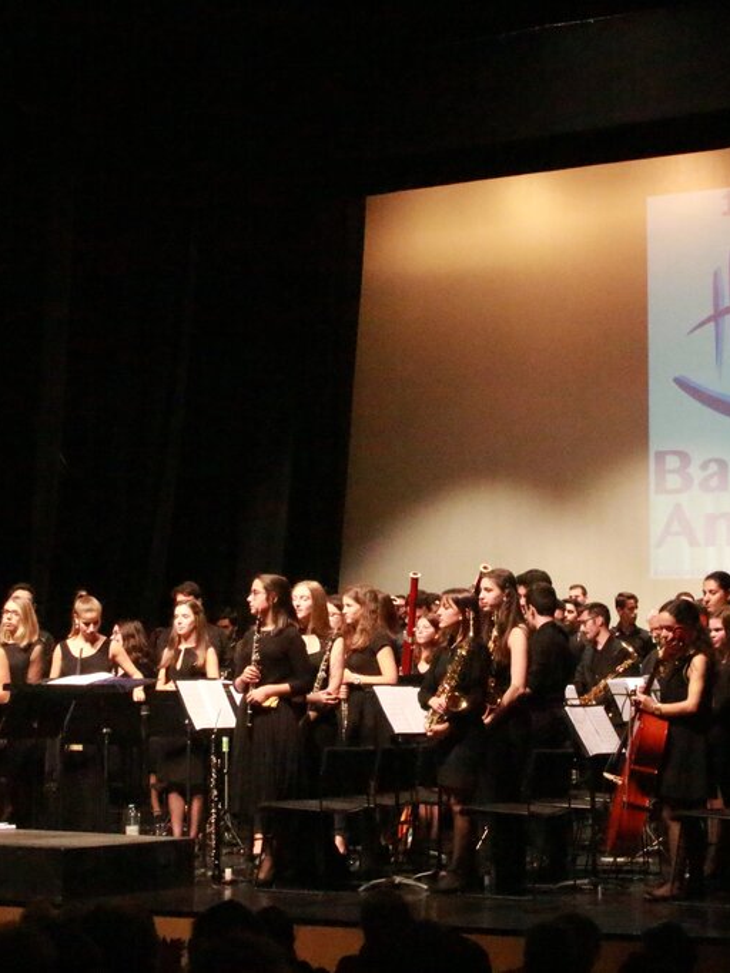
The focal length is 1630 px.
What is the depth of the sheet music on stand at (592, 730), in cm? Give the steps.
Opposite edges: (583, 705), (607, 757)
True size ≈ 29.3 cm
Size in pixels = sqrt((607 - 583)^2 + (757 - 705)^2) = 57 px
Depth = focal length * true size / size in pixels = 1630 * 29.3 / 57 = 837.9 cm
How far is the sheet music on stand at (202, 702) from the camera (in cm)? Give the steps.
Opposite edges: (181, 701), (238, 701)
True size ≈ 28.3 cm
Size in pixels = 238 - 181 = 57 px
Depth = focal length * true size / size in pixels = 1630 * 28.3 / 57 = 809.3 cm
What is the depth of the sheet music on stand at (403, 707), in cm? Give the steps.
Opposite edges: (372, 688), (425, 733)
True size ≈ 34.5 cm
Size in pixels = sqrt((425 - 372)^2 + (733 - 688)^2) = 70 px
Depth = focal length * true size / size in pixels = 1630 * 34.5 / 70 = 803.4 cm
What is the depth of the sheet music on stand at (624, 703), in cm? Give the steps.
Opposite edges: (625, 676), (625, 723)
True size ≈ 25.4 cm
Size in pixels = 723 - 676 = 47 px
Depth = focal length * true size / size in pixels = 1630 * 25.4 / 47 = 880.9 cm
